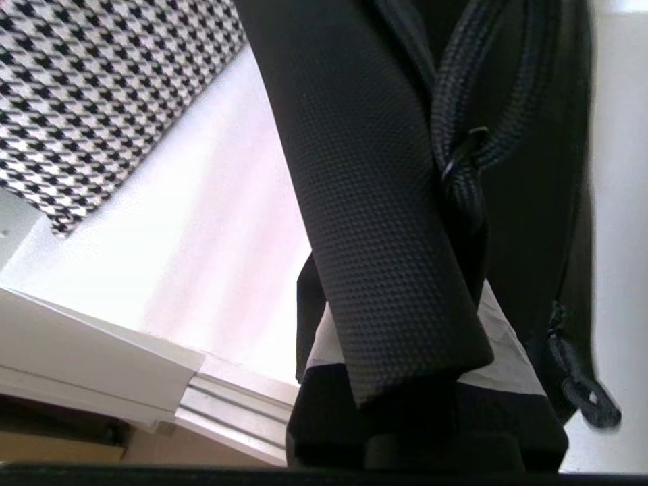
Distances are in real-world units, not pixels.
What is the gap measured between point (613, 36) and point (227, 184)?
1.568 ft

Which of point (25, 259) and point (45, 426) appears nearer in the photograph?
point (25, 259)

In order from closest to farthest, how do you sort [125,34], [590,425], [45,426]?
[590,425] < [125,34] < [45,426]

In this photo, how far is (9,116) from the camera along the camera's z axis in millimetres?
466

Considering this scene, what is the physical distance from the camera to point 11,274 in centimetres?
57.5

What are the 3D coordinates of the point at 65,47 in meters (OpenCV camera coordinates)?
(-0.265, -0.202, 0.470)

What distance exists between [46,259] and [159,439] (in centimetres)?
59.4

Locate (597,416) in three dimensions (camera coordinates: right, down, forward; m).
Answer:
(0.198, 0.126, 0.296)

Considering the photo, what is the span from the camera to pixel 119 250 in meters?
0.536

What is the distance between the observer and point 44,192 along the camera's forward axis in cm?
53.2

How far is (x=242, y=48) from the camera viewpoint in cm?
65.6

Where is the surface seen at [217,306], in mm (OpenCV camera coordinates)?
(-108, 65, 454)

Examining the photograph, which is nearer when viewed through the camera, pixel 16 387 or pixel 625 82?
pixel 625 82

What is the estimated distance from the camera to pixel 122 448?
0.987 m

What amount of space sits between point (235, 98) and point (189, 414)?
25.96 inches

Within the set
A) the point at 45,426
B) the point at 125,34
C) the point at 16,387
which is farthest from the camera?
the point at 45,426

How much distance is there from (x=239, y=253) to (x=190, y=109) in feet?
0.860

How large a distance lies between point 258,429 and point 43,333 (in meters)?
0.416

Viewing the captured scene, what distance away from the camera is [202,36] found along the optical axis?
1.962 feet

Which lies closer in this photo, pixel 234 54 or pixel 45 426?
pixel 234 54

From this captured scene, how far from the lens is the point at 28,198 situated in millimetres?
538

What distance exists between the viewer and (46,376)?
2.223ft

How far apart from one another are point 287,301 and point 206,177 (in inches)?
8.39
